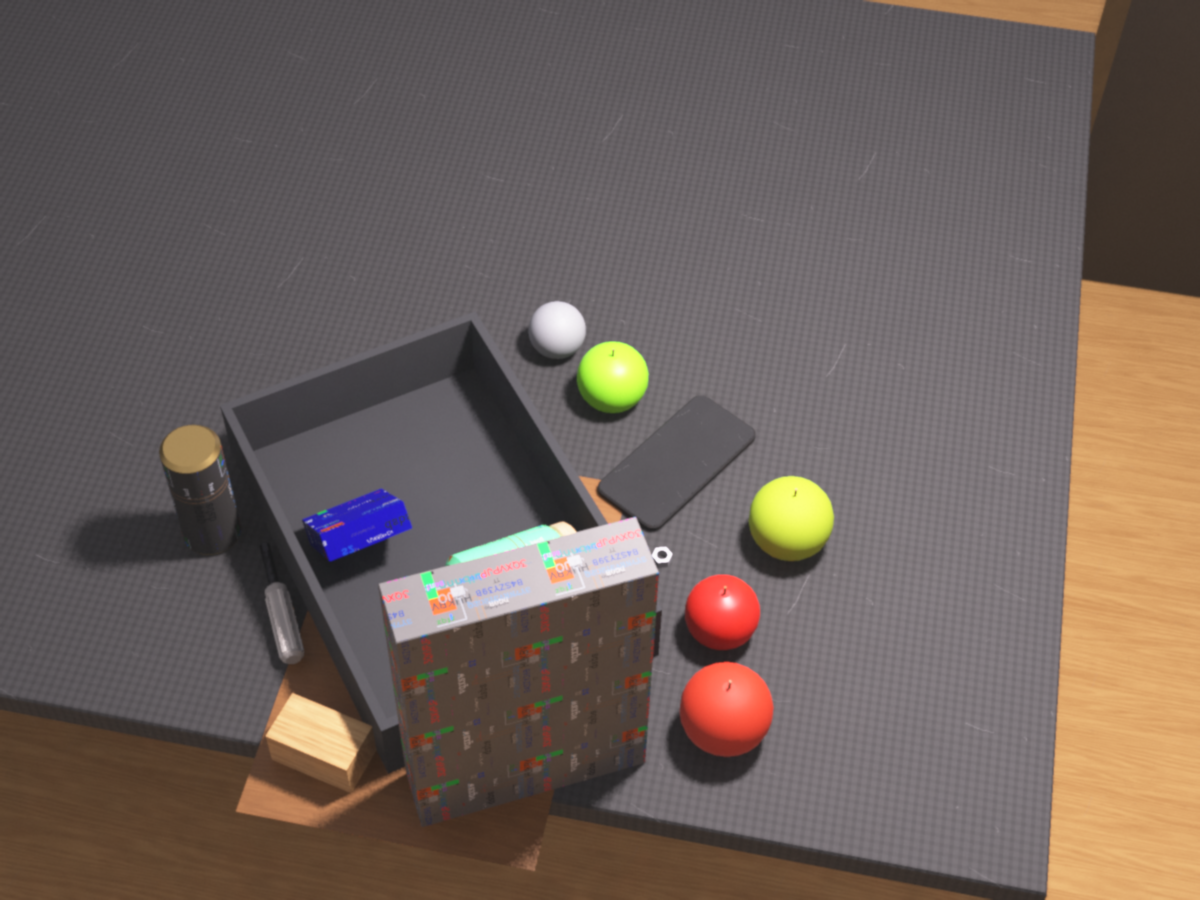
Roughly how far is the phone located at <676, 462> from the box located at <356, 524> in the actual scene? [centimetres]
Roughly 32 centimeters in a straight line.
depth of the phone located at <676, 462>
[centimetres]
Approximately 175 centimeters.
Need depth of the block located at <321, 743> from the camera. [centimetres]
Roughly 152 centimeters from the viewpoint.
What is the depth value of the box located at <356, 524>? [centimetres]
Somewhere near 162 centimeters.
What is the distance between the camera and the nut located at <662, 552>? [centimetres]
The depth is 169 centimeters.
What is the distance between the camera and pixel <733, 650>? [centimetres]
Estimated at 163 centimeters.
